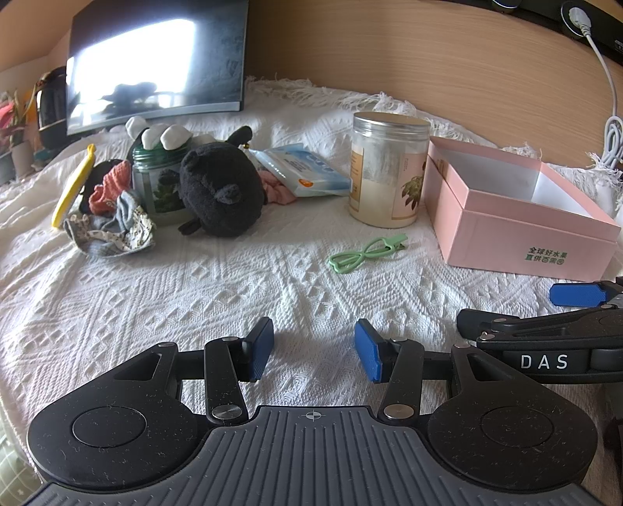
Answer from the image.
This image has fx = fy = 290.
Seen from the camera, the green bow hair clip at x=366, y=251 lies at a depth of 22.9cm.
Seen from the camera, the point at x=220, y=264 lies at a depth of 21.9cm.
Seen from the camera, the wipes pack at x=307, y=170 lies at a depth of 32.1cm.
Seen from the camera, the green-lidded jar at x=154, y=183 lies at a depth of 23.8cm.
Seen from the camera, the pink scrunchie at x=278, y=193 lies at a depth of 30.2cm.
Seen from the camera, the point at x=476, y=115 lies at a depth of 36.3cm.
